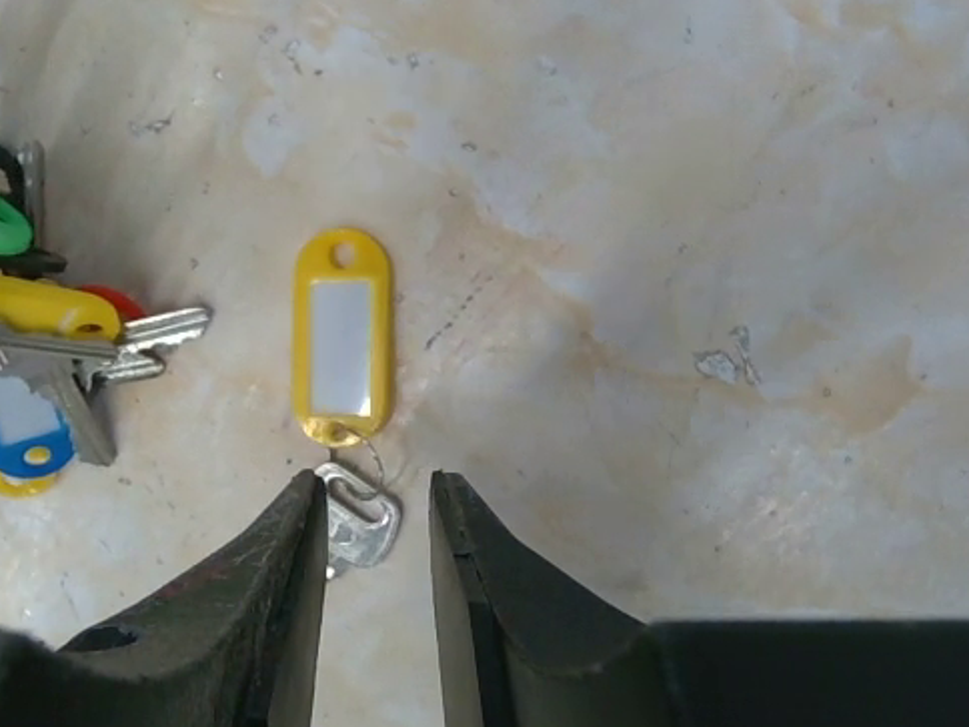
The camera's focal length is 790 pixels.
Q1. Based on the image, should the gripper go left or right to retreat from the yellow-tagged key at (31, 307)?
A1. right

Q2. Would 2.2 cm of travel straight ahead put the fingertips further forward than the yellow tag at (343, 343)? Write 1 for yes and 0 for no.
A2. 0

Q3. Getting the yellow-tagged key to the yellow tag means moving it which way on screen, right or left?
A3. right

